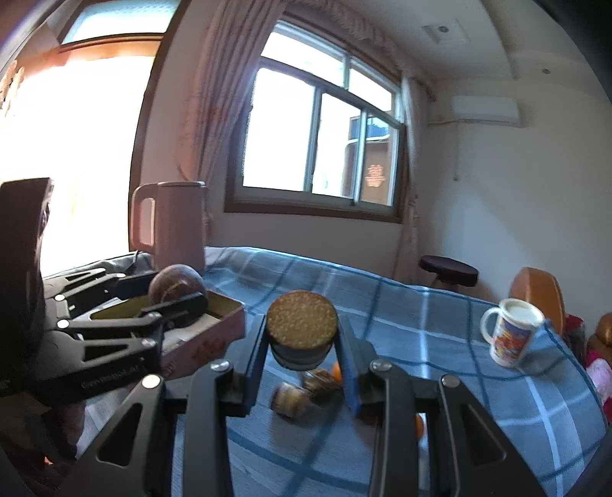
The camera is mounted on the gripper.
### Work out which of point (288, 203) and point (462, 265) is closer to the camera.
Point (288, 203)

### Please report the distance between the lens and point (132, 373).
8.2 centimetres

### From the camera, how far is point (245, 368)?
7.7 centimetres

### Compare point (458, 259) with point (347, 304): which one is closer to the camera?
Point (347, 304)

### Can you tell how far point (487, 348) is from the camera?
31.2 centimetres

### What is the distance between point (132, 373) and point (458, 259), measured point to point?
269.2 centimetres

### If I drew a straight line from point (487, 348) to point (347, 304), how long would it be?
30.4 centimetres

